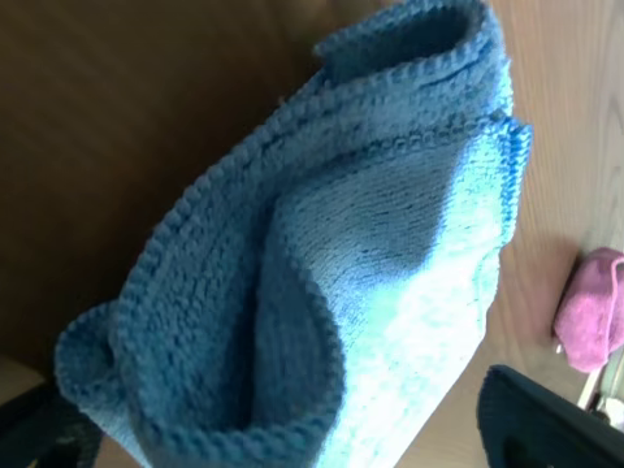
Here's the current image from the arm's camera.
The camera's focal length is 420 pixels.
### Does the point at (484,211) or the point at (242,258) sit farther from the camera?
The point at (484,211).

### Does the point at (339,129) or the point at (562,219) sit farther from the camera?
The point at (562,219).

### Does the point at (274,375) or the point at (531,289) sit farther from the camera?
The point at (531,289).

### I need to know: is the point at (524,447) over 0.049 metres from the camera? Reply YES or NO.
YES.

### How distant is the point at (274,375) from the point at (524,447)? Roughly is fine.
Approximately 0.05 metres.

